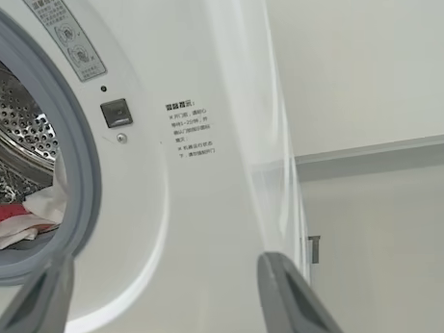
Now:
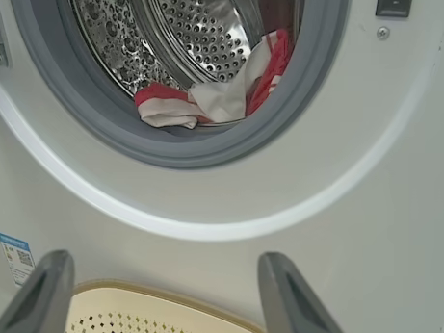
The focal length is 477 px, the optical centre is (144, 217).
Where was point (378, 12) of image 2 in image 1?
[110, 125]
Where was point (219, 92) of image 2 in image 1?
[48, 198]
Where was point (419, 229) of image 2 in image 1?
[226, 274]
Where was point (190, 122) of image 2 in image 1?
[30, 234]
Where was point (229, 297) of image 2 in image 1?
out of view
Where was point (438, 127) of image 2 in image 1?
[193, 197]
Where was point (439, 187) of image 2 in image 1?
[221, 239]
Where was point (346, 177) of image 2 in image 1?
[154, 250]
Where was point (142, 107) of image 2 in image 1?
out of view
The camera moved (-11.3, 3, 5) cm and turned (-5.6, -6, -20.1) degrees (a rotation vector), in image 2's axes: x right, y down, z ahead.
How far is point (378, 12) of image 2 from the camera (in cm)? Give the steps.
Same point in image 1: (110, 125)
Lens distortion: small
Corrected for the turn = (110, 125) rotated by (5.6, 6, 20.1) degrees = (202, 79)
Parallax in x = 202 - 378 = -176 px
Pixels from centre = 202 - 144 = 58 px
Depth = (focal length * move right - pixels from centre * move ahead) / parallax = (477 * (-11.3) - 58 * 5) / (-176) = (-5390.1 - 290) / (-176) = -5680.1 / (-176) = 32.3 cm
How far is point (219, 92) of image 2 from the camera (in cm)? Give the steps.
Same point in image 1: (48, 198)
Lens distortion: small
Corrected for the turn = (48, 198) rotated by (5.6, 6, 20.1) degrees = (118, 129)
Parallax in x = 118 - 219 = -101 px
Pixels from centre = 118 - 144 = -26 px
Depth = (focal length * move right - pixels from centre * move ahead) / parallax = (477 * (-11.3) - (-26) * 5) / (-101) = (-5390.1 - (-130)) / (-101) = -5260.1 / (-101) = 52.1 cm
